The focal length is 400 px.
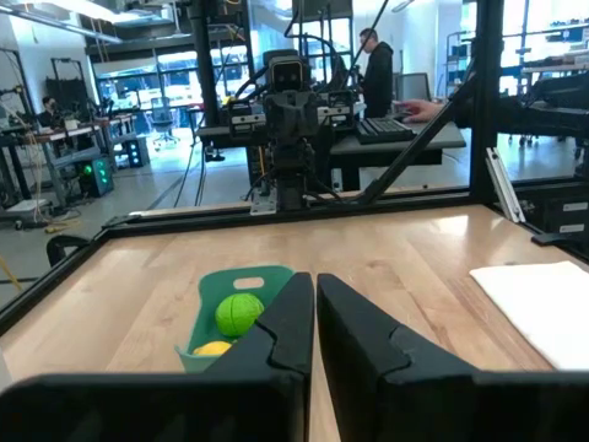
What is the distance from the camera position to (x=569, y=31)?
3671 mm

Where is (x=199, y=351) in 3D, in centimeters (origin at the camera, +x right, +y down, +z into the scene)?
(-8.0, 10.9, 32.7)

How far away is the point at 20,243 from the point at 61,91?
1.851 metres

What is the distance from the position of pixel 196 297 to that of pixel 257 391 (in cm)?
49.0

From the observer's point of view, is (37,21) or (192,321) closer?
(192,321)

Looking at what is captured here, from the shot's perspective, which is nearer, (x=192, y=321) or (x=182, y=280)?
(x=192, y=321)

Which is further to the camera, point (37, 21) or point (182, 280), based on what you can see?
point (37, 21)

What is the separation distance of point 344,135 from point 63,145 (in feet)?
13.163

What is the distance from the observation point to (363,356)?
0.219 ft

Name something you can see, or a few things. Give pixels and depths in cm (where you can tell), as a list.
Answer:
- tupperware (206,296): 41.7 cm
- lemon (210,350)

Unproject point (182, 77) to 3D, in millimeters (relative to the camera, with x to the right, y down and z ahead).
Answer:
(-1330, -1689, 4651)

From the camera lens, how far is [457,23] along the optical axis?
4517 millimetres

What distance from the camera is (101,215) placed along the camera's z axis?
11.405 ft

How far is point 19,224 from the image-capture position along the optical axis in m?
3.678

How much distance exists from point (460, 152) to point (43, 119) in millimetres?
4277

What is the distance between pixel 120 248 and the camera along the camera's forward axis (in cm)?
69.5

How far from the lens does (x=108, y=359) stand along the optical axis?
0.396 metres

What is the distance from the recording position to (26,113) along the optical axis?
379.4 centimetres
